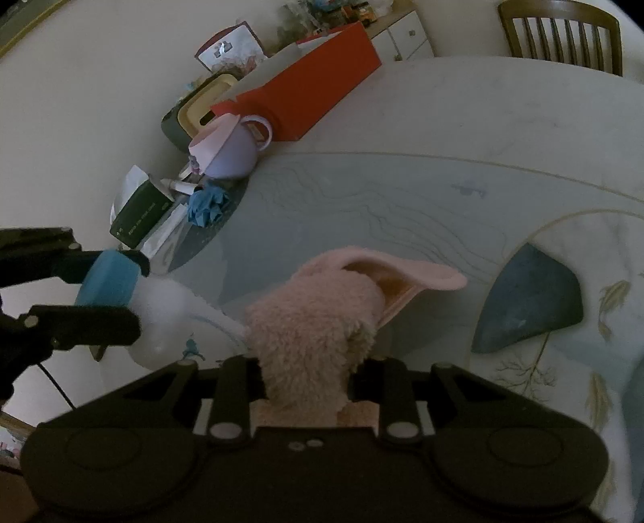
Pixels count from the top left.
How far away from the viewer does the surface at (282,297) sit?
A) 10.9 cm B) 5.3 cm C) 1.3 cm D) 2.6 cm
A
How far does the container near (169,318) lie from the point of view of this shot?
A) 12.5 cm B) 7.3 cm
A
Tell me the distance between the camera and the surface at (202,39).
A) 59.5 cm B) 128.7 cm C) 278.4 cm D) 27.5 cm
A
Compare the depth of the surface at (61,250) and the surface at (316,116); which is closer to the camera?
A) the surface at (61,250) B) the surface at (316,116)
A
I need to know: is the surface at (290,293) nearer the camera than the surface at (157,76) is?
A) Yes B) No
A
